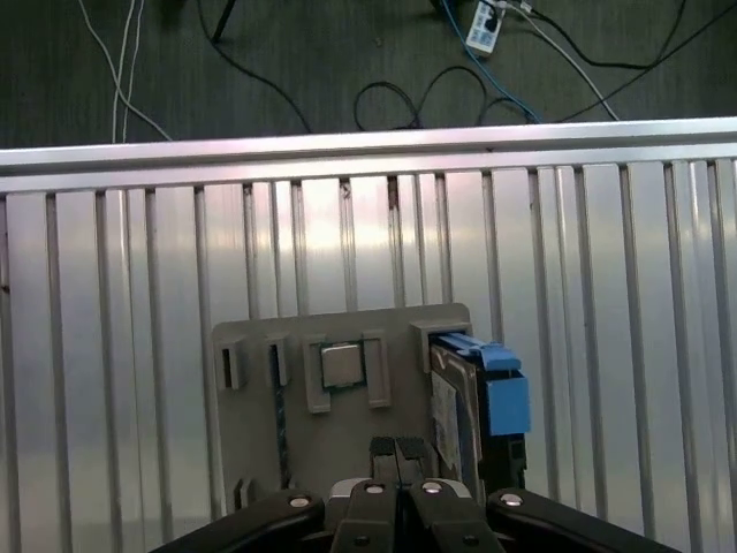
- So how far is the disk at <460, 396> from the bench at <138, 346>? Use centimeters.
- The actual distance between the disk at <460, 396> and the bench at <138, 346> is close to 26.5 centimeters.
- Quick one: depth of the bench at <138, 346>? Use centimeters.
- The distance between the lens and the bench at <138, 346> is 37.0 centimeters.
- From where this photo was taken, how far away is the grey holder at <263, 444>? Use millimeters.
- The z-distance from the camera to the grey holder at <263, 444> is 362 millimeters.
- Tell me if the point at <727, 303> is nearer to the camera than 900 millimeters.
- yes
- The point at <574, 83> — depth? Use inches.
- Along the camera's viewing axis, the point at <574, 83> is 50.0 inches out.
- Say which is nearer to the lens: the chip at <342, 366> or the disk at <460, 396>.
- Depth-wise, of the chip at <342, 366> and the disk at <460, 396>, the nearer is the disk.
